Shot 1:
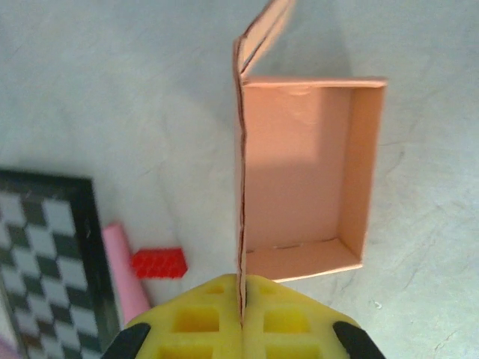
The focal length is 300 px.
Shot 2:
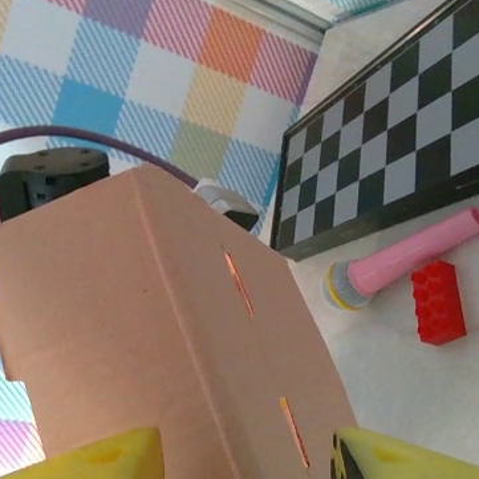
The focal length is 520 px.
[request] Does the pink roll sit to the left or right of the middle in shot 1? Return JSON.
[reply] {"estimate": "left"}
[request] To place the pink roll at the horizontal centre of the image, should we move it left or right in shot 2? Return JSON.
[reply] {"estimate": "left"}
